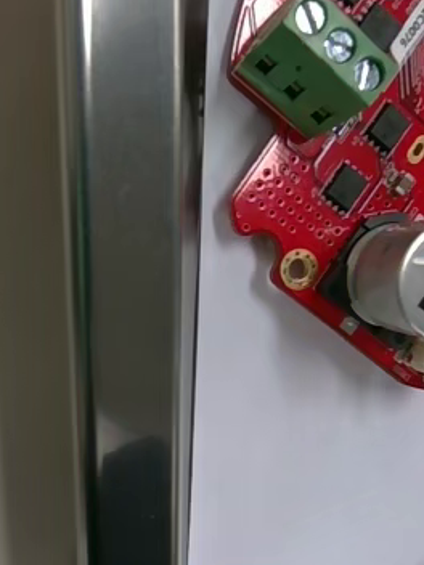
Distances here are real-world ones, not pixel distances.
The distance of point (241,276) from point (153,2) is about 0.061 metres.
As for the circuit board near (389,134) and point (153,2), the farther away is the circuit board near (389,134).
As the crow flies, the circuit board near (389,134) to point (252,524) is 0.080 metres.
In camera coordinates, point (217,220) has a depth of 0.116 metres.
Measured point to point, point (275,406) and point (217,220) are 0.038 metres apart.
From the viewpoint of this photo, point (317,551) is 0.135 metres away.
Point (241,276) appears at a camera distance of 0.119 metres.
distance from point (317,551) to point (344,378) is roughly 0.039 metres
